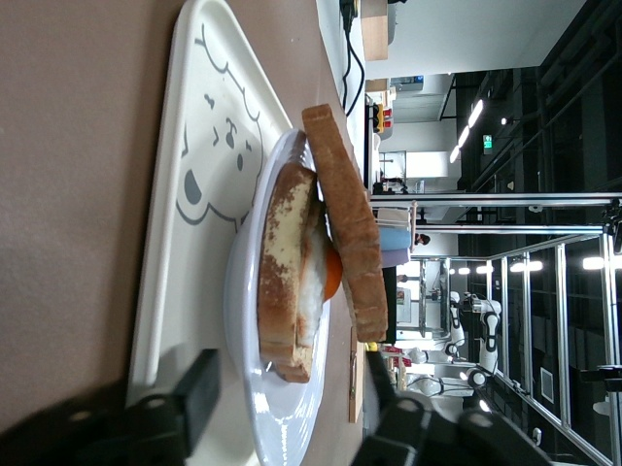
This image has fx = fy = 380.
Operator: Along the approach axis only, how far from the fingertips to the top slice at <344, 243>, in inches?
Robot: 0.7 inches or so.
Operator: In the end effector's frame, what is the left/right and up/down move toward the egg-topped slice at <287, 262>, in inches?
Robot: Move 0.1 inches to the left and 1.9 inches up.
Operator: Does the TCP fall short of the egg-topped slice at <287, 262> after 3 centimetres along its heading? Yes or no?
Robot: no
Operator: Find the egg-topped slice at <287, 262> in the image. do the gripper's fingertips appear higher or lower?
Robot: In the image, the gripper's fingertips appear lower than the egg-topped slice at <287, 262>.
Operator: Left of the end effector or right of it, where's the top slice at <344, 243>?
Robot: Pretty sure it's right.
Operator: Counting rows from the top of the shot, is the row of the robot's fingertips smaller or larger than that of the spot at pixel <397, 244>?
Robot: The row number is larger for the robot's fingertips.
